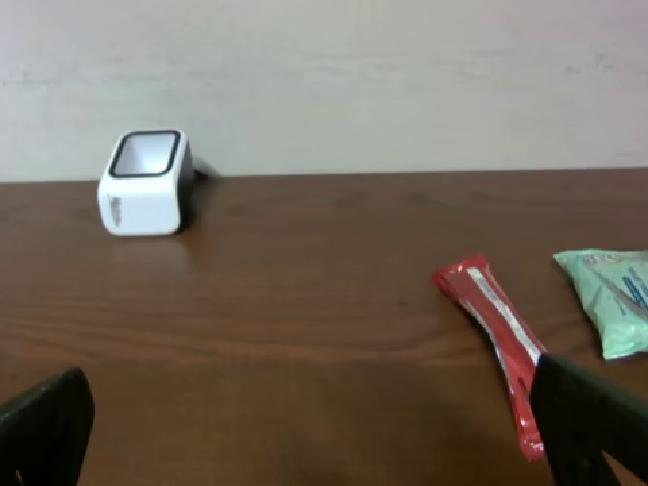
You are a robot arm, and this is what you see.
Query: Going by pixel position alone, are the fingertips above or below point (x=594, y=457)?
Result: Above
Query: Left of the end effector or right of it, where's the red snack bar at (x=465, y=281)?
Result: Right
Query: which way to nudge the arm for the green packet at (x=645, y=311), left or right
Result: Right
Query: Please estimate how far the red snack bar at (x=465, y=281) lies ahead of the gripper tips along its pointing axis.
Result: About 254 mm
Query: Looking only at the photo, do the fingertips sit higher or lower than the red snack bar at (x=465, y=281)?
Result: Lower
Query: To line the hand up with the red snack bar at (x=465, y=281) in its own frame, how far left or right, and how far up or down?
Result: 138 mm to the right, 115 mm down
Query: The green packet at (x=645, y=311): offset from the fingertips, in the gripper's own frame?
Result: 252 mm to the right, 108 mm down, 199 mm forward
